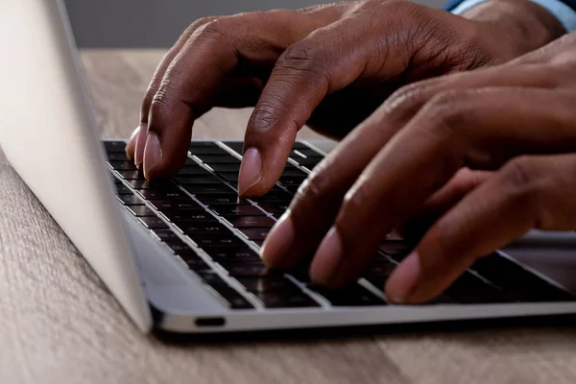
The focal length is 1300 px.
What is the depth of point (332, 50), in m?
0.60
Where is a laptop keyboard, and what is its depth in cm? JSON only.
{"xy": [246, 226], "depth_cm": 48.3}
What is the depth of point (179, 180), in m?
0.56
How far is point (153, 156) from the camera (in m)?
0.56
